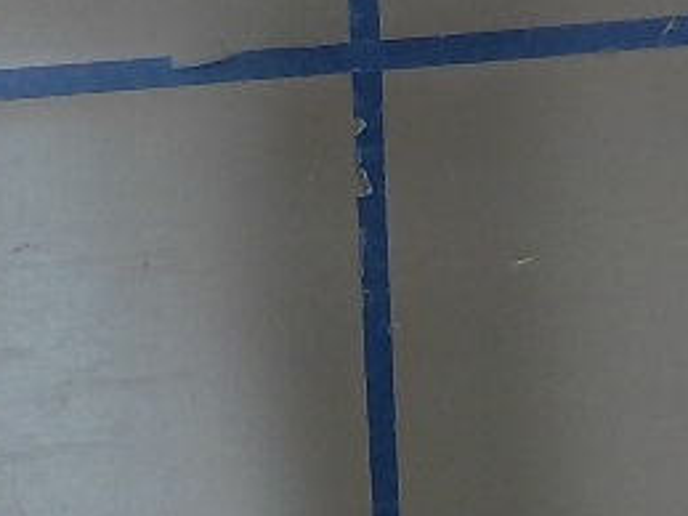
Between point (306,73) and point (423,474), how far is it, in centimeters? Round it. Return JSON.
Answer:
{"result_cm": 15}
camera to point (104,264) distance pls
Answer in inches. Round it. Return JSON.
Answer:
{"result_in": 16}
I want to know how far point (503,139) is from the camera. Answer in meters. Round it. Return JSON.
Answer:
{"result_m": 0.42}
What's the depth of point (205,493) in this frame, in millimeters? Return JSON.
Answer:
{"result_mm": 437}
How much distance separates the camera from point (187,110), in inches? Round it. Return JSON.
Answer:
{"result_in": 16}
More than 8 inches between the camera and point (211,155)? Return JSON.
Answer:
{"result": true}
